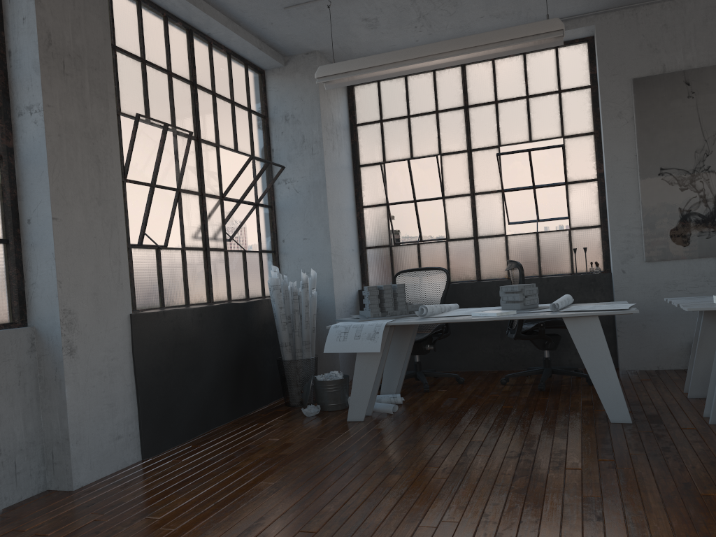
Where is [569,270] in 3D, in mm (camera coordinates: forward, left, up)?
(6102, -2082, 146)

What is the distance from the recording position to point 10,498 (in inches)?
124

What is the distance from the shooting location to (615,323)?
5809 millimetres

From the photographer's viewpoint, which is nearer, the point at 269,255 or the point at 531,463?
the point at 531,463

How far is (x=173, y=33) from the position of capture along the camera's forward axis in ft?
15.9

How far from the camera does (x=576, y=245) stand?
19.9 ft

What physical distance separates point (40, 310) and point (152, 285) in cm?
111

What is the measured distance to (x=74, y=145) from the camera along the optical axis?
3.47 meters

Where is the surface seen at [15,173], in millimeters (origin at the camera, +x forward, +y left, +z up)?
(3352, 1855, 606)

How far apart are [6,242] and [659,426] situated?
384cm

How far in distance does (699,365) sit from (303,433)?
2.82 m

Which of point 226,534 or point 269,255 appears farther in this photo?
point 269,255

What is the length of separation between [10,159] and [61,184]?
0.95ft

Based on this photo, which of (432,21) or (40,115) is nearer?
(40,115)

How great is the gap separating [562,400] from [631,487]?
74.6 inches

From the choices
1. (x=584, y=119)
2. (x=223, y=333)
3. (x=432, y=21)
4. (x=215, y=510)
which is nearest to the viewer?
(x=215, y=510)

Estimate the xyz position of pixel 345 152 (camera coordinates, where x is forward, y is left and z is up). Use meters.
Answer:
(6.59, 0.14, 1.41)

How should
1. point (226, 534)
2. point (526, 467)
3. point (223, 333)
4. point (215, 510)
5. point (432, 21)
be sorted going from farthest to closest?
1. point (432, 21)
2. point (223, 333)
3. point (526, 467)
4. point (215, 510)
5. point (226, 534)

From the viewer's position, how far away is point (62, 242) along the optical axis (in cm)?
334

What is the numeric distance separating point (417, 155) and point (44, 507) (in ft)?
15.8

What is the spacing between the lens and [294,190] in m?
6.14

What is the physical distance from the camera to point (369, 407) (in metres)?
4.58

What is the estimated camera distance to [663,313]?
5.54 meters
